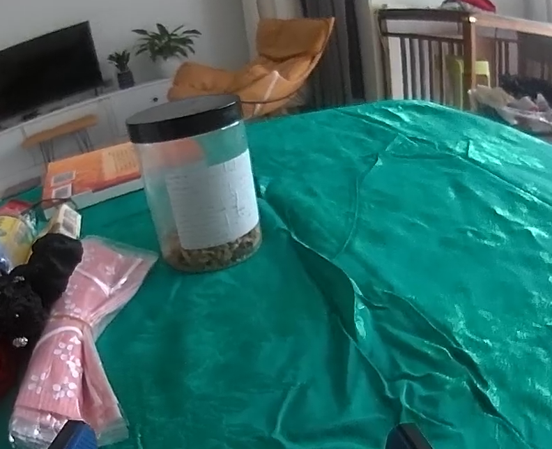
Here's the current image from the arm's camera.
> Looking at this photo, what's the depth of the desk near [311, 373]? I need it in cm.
21.6 cm.
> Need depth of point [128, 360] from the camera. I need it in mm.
238 mm.
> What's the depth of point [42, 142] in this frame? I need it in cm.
247.3 cm.
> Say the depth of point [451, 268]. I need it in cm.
29.0 cm.
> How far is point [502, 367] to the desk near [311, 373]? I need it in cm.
10.6 cm.
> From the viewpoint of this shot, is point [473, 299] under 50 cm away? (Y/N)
Y.
